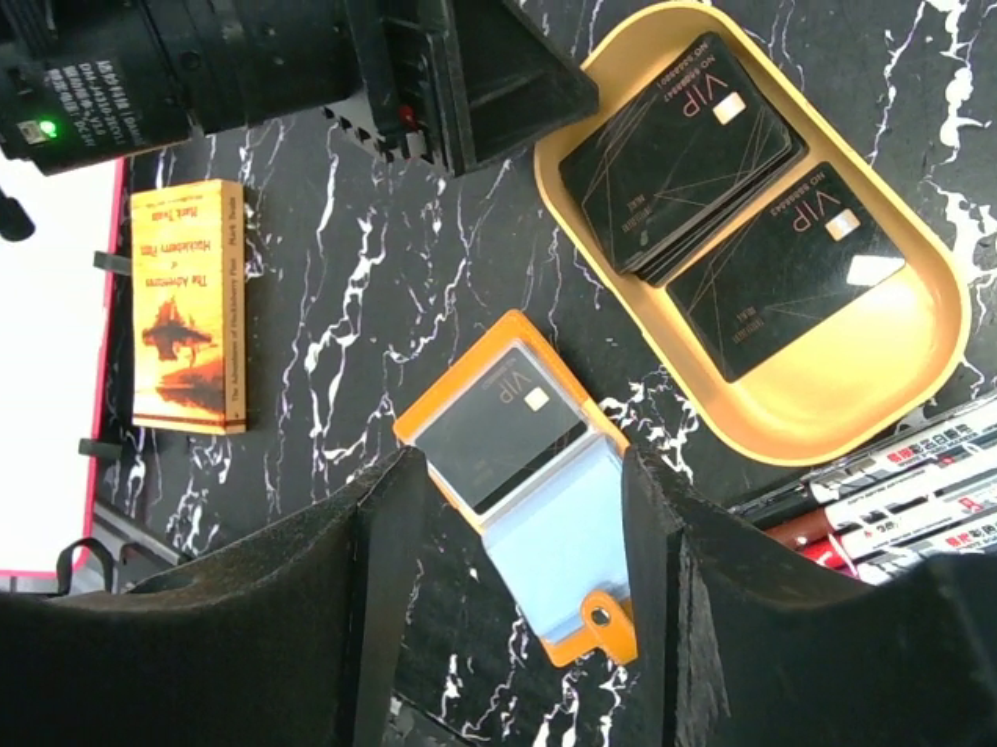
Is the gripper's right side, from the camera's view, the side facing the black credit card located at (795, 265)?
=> yes
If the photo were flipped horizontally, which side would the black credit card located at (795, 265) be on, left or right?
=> left
